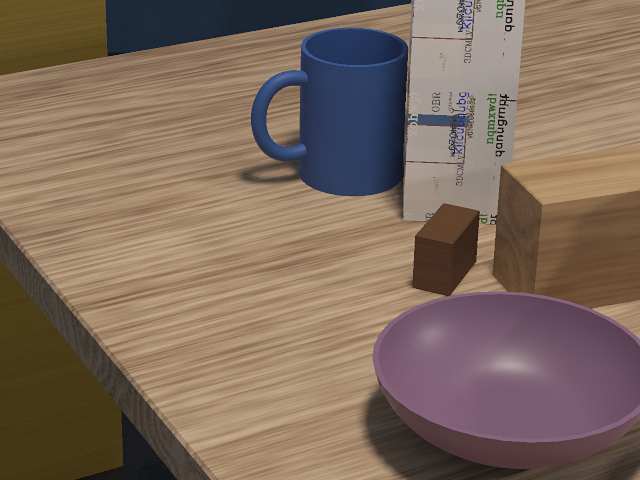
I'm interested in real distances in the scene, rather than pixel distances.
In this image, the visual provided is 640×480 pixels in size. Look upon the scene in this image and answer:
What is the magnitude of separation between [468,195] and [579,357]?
0.19 m

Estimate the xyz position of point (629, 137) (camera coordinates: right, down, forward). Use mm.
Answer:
(219, -73, 1219)

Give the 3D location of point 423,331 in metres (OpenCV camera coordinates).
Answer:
(0.055, 0.049, 0.922)

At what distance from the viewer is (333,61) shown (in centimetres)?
115.1

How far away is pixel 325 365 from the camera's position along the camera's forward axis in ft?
3.09

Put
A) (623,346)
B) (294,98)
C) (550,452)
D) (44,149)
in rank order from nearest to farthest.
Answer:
(550,452)
(623,346)
(44,149)
(294,98)

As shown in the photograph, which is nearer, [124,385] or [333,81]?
[124,385]

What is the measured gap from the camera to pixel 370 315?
991 mm

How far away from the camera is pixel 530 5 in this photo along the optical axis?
1.46 m

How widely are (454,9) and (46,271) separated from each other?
0.29 m

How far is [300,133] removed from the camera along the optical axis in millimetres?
1136

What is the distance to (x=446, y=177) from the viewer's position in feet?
3.54

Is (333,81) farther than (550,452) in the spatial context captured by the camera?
Yes

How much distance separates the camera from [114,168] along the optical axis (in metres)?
1.16

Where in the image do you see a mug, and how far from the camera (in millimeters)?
(344, 111), 1099 millimeters

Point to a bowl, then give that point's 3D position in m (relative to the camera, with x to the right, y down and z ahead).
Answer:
(511, 377), at (0.103, 0.074, 0.925)

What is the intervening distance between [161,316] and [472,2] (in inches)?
10.34

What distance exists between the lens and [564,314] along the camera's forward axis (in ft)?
3.05

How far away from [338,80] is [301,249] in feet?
0.37
